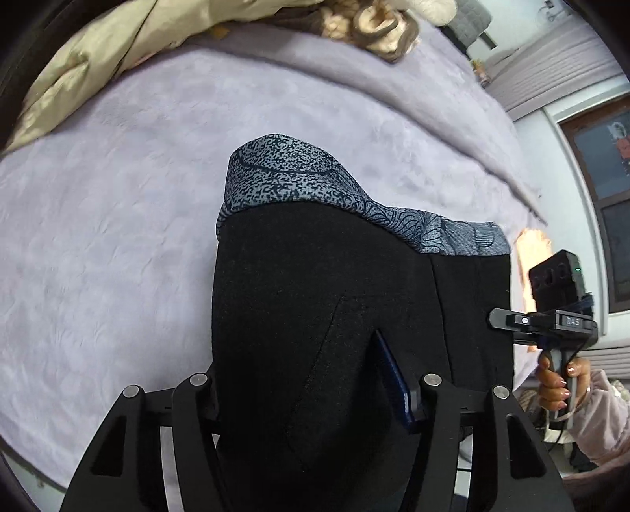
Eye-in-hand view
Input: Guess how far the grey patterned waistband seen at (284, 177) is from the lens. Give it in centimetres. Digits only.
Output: 11.7
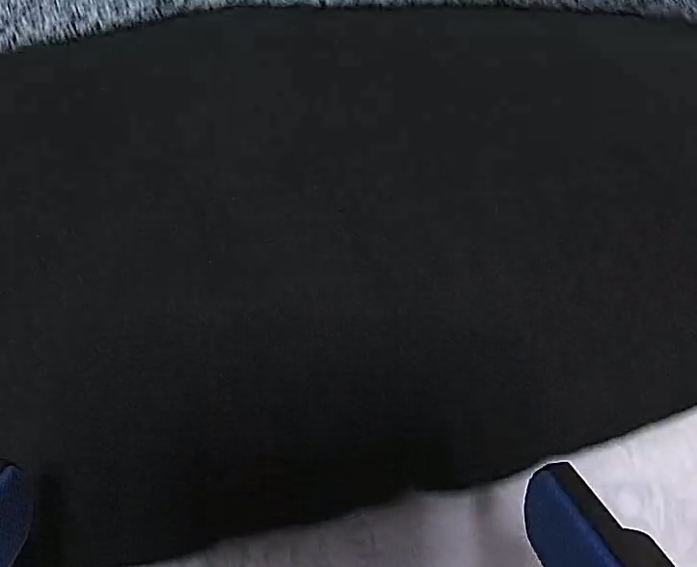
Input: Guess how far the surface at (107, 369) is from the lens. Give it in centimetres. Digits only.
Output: 13.1
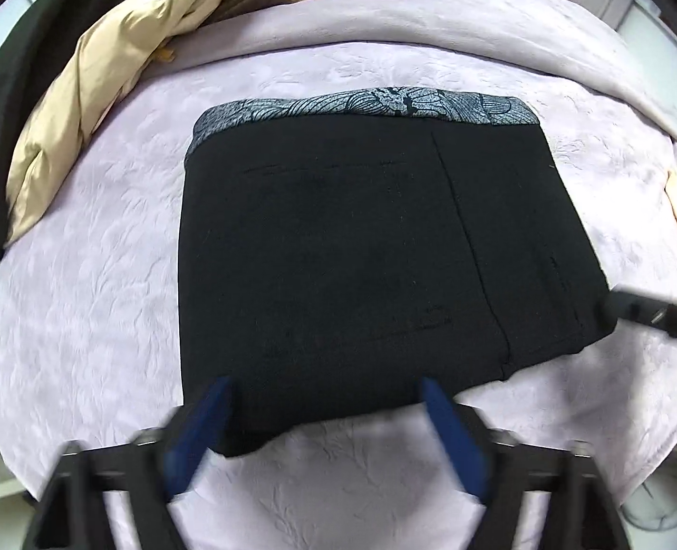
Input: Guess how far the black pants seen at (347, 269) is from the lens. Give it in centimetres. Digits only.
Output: 14.0
